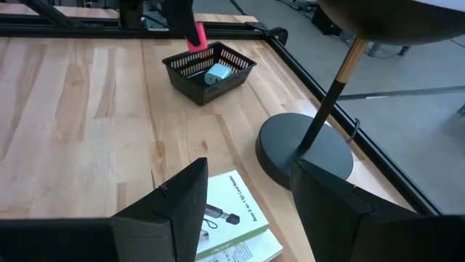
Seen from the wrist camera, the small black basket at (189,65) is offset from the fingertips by ten centimetres to the left.
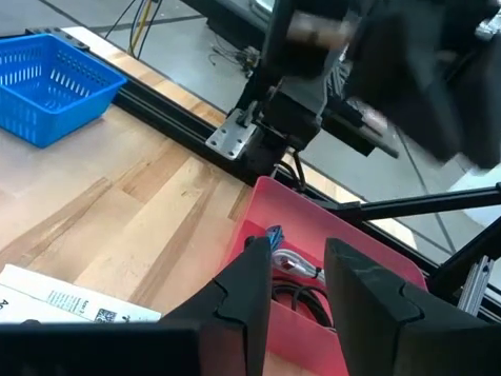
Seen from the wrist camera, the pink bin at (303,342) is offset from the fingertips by two centimetres to the right.
